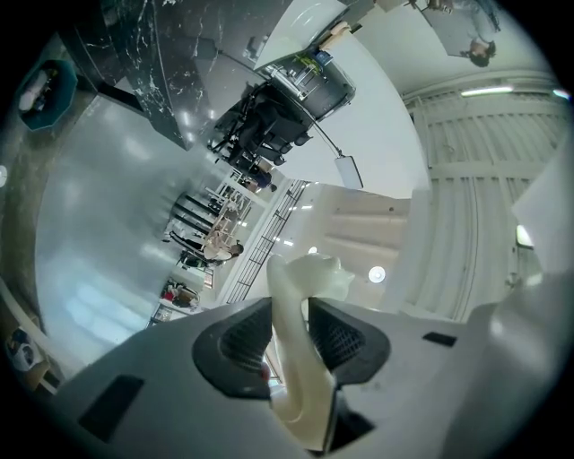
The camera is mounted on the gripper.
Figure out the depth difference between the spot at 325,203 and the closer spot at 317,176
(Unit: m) 4.08 m.
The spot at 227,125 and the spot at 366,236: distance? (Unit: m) 6.38 m.
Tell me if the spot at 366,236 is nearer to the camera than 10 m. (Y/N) Y.
